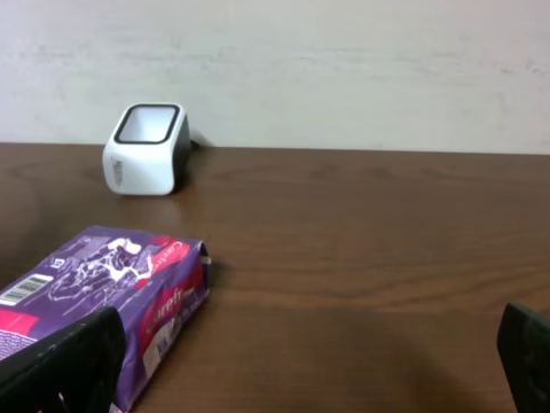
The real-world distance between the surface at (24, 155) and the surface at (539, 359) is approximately 0.707 m.
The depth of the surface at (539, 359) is 0.076 m.
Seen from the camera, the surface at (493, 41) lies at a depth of 0.484 m.
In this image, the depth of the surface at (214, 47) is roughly 0.532 m.
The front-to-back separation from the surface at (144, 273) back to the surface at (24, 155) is 0.341 m.
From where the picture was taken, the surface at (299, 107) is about 0.564 m away.
